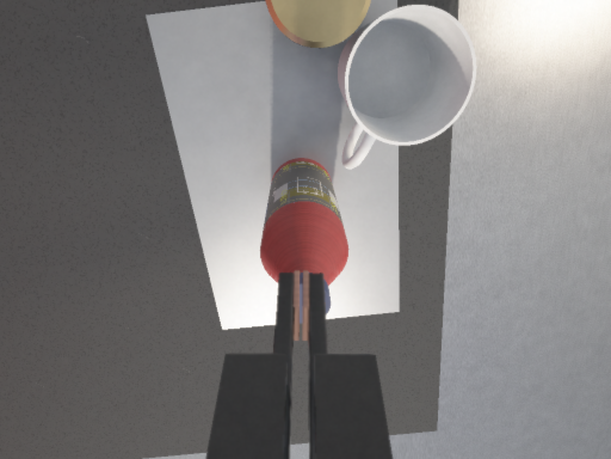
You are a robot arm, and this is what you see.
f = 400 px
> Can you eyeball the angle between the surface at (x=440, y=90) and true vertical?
2 degrees
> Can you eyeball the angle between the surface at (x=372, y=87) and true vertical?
90 degrees
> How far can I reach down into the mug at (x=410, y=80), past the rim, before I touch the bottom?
4 inches
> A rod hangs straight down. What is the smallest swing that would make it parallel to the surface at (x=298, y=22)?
90 degrees
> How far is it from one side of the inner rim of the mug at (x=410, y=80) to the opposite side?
4 inches
